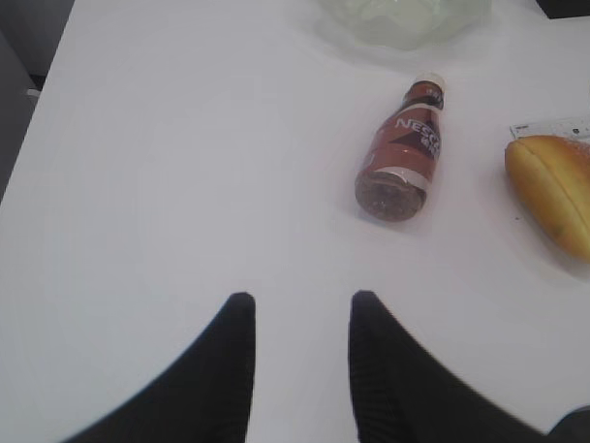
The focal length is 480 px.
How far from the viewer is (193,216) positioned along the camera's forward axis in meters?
0.424

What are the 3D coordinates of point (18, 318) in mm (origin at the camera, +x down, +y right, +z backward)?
(75, -214, -376)

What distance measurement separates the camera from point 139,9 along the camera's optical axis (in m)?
0.610

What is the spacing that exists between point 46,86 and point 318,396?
444mm

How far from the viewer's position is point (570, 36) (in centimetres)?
54.7

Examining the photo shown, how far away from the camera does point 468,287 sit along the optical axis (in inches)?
14.87

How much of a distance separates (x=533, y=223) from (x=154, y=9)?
20.20 inches

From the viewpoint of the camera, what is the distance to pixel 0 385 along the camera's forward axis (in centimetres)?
34.9

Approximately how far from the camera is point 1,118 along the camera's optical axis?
45.54 inches

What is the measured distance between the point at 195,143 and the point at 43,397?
9.95 inches

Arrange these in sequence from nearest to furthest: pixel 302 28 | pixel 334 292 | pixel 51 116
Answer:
pixel 334 292, pixel 51 116, pixel 302 28

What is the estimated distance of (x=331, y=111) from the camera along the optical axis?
49.3cm

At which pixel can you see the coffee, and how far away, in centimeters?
(402, 148), 38.0 centimeters

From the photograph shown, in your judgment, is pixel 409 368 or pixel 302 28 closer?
pixel 409 368

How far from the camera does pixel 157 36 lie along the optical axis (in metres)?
0.577

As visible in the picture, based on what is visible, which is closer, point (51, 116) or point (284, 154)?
point (284, 154)

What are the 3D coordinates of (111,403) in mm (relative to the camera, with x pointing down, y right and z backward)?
(126, -127, -339)

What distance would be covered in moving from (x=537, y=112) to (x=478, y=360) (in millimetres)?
272
